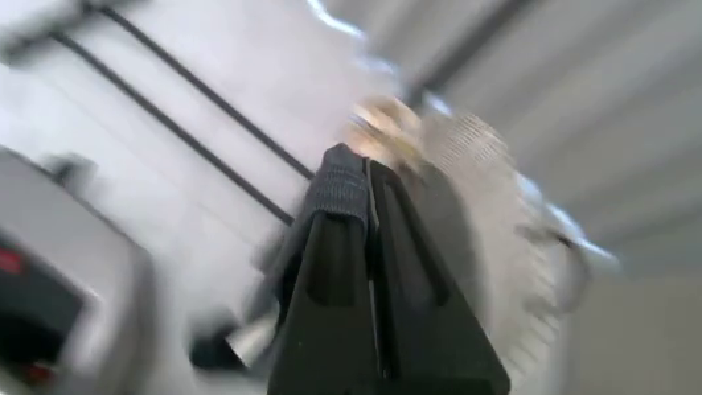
Find the depth of point [114, 382]. Measure in mm. No need to be exact. Leave out the unit.
=> 580
Say the depth of point [31, 28]. Measure in mm. No need to be exact. Leave out the unit.
=> 913
Depth-wise, point [93, 144] or point [40, 188]: which comes first?
=> point [40, 188]
Identify the one closer to the camera: point [581, 282] or point [117, 371].
=> point [117, 371]
What's the camera's distance to point [120, 308]? Measure in mm. No need to be exact. Leave out the unit.
=> 594
Between point [93, 144] and point [120, 308], how far is it? Measure in mm. No need to be exact. Leave out the unit.
=> 468
how far point [581, 282] from point [114, 382]
Measure in mm. No need to be exact. Leave out the unit.
=> 1372
Estimate how far point [117, 371] lies from point [40, 188] in the physical scene. Measure in mm. No need to be exact. Leave out the unit.
=> 291
